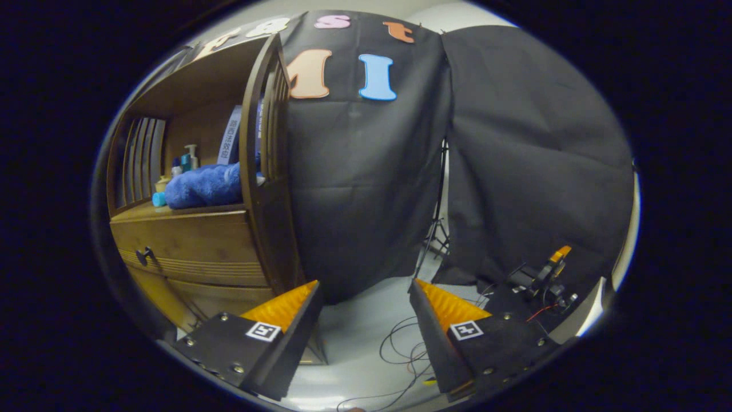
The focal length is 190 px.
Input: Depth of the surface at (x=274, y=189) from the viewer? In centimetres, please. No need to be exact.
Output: 39 centimetres
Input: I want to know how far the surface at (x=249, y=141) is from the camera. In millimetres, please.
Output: 207 millimetres
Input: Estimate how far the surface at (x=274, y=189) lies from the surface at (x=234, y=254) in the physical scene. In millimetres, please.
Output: 218 millimetres
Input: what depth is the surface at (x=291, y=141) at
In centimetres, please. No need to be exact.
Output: 56 centimetres
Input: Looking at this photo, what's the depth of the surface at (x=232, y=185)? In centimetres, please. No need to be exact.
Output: 20 centimetres
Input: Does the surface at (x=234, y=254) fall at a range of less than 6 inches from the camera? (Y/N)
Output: N
